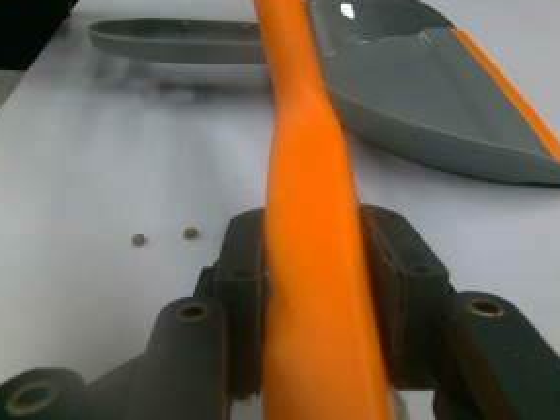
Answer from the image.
- How far is the orange handle at pixel (307,180) from me, looking through this camera? A rough figure will do. Use a full sentence.
- The distance from the camera to the orange handle at pixel (307,180) is 9 cm.
- Measure how far the orange handle at pixel (307,180) and the spot at pixel (86,368) are from each other. A rough figure will do. Reply in plain English.
- Straight-line distance, the orange handle at pixel (307,180) to the spot at pixel (86,368): 10 cm.
- Tell me which of the spot at pixel (533,24) and the spot at pixel (320,215) is more distant from the lens. Use a full sentence.
- When the spot at pixel (533,24) and the spot at pixel (320,215) are compared by camera distance, the farther is the spot at pixel (533,24).
- The spot at pixel (350,143) vs the spot at pixel (176,333), which is nearer the lens? Use a full sentence.
- Weighing the spot at pixel (350,143) against the spot at pixel (176,333) for camera distance, the nearer is the spot at pixel (176,333).
- How far is the spot at pixel (86,368) from where the picture was taken? A rough figure will do. Use a full sentence.
- The depth of the spot at pixel (86,368) is 13 cm.
- What's the front-to-back distance from the spot at pixel (293,94) to the spot at pixel (61,104), relative to the camera? A rough figure will do. Use a full sentence.
- The range offset of the spot at pixel (61,104) beyond the spot at pixel (293,94) is 14 cm.
